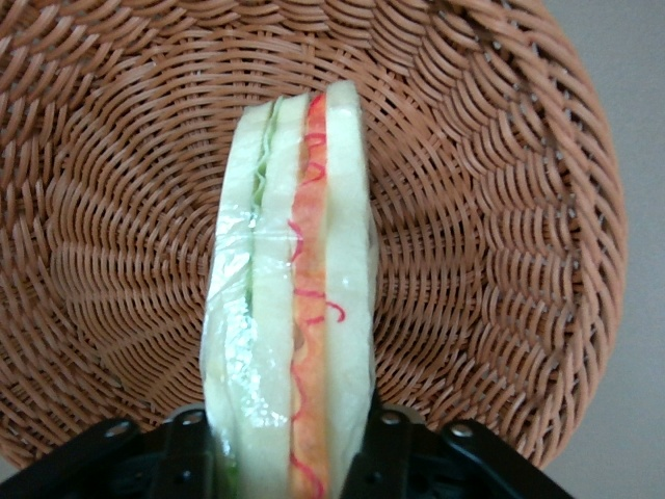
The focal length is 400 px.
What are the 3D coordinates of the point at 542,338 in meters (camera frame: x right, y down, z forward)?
(0.084, 0.034, 0.163)

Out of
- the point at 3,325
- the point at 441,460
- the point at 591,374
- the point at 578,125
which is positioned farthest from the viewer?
the point at 3,325

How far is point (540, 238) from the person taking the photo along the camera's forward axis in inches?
6.10

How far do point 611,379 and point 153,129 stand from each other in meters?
0.265

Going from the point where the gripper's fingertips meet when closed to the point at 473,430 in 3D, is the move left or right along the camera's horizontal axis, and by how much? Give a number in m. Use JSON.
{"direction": "right", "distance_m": 0.049}

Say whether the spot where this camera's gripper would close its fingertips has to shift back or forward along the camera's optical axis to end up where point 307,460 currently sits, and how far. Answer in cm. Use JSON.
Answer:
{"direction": "back", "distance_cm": 6.1}

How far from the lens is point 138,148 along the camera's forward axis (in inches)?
7.25

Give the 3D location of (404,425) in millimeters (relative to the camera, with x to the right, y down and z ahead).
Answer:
(19, 48, 112)

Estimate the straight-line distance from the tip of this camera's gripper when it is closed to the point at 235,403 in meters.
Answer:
0.060

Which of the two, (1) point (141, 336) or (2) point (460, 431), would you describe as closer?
(2) point (460, 431)

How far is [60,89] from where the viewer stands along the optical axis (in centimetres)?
17.3

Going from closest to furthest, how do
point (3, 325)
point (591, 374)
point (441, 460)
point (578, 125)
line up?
point (441, 460) → point (578, 125) → point (591, 374) → point (3, 325)

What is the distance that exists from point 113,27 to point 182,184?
0.068 m

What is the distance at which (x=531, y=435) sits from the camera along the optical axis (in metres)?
0.162

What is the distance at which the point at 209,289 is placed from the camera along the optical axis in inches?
4.61

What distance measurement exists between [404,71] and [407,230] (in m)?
0.068

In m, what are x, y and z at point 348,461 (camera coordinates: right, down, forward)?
(0.003, 0.053, 0.103)

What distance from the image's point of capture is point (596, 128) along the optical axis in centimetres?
12.5

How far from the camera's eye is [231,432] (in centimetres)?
10.6

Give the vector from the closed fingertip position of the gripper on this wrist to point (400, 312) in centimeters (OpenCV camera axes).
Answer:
(4.4, -2.4, 3.4)

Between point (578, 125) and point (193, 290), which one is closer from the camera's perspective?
point (578, 125)

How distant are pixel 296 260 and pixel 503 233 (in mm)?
102

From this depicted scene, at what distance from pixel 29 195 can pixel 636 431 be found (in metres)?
0.341

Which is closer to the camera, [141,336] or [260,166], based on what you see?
[260,166]

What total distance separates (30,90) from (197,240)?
9.2cm

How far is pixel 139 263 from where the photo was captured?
0.201 metres

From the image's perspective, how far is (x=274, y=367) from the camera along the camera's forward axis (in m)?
0.107
